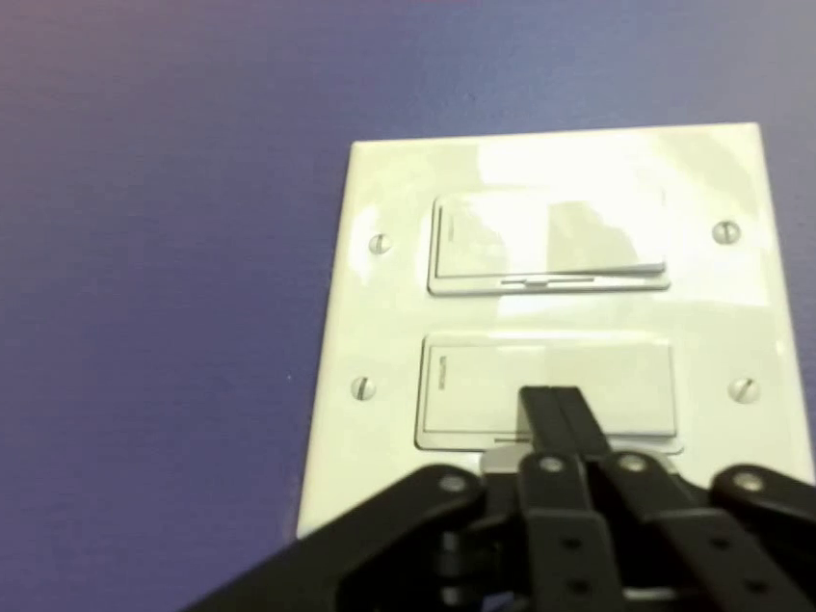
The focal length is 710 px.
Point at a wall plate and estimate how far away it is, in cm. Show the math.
Position in the image: (560, 256)
Endpoints: (324, 338), (784, 290)
Size in the image = √((784 - 324)² + (338 - 290)²) = 462 px
Physical size ≈ 12.3 cm
Distance = focal length × physical size / size in the image = 710 × 12.3 / 462 = 18.9 cm
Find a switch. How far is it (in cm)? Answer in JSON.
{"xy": [479, 369], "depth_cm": 18.8}
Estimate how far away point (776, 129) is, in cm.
21.0
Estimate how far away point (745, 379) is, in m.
0.174
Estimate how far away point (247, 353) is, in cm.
20.3
